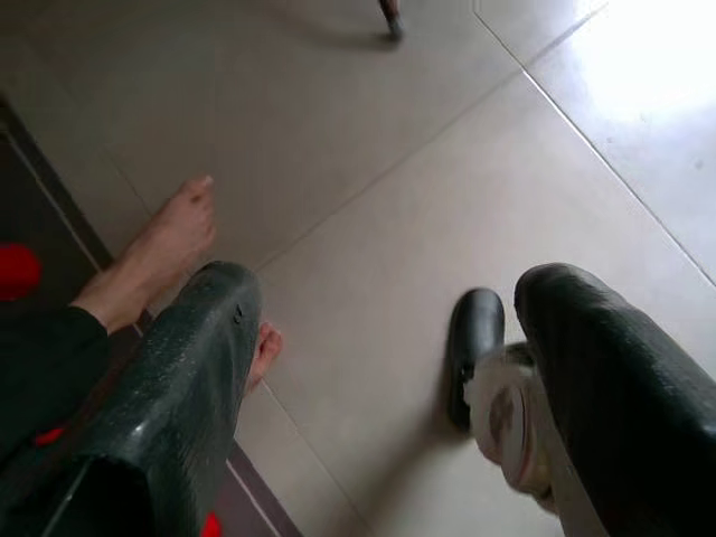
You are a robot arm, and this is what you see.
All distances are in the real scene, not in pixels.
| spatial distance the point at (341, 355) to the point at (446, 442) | 0.188 m |
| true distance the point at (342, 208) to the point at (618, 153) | 0.403 m |
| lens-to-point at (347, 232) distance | 0.671 m |
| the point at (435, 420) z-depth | 0.638 m |
